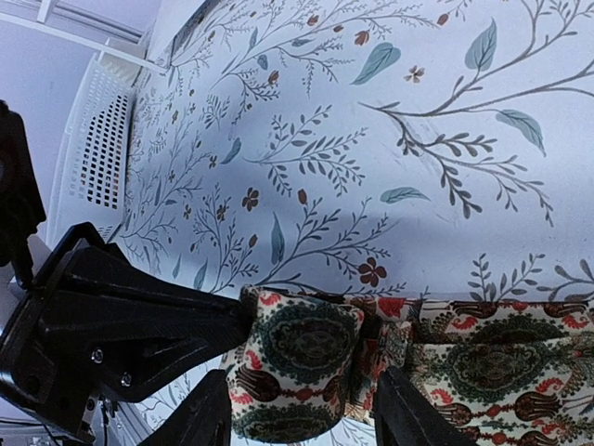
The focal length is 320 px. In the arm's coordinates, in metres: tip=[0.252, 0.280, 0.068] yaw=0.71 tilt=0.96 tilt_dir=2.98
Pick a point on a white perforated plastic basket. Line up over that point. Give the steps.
White perforated plastic basket: pixel (89, 180)
Spot straight below the gripper: (325, 375)
Offset right in the image ≈ -0.371 m
Offset up in the image ≈ 0.175 m
Image right, in the arm's axes = (cos(yaw), sin(yaw)) = (cos(0.71), sin(0.71)) = (0.758, 0.652)
Image up, in the arm's axes = (-sin(yaw), cos(yaw)) = (-0.652, 0.758)
Move = offset right × image right + offset up × image up = -0.371 × (0.758, 0.652) + 0.175 × (-0.652, 0.758) = (-0.395, -0.109) m
Target = tip + move = (0.252, 0.280) + (-0.395, -0.109) = (-0.143, 0.171) m
Length of the move = √((-0.395)² + (-0.109)²) = 0.410 m
Already lined up (within 0.02 m)? 0.410 ≥ 0.02, so no
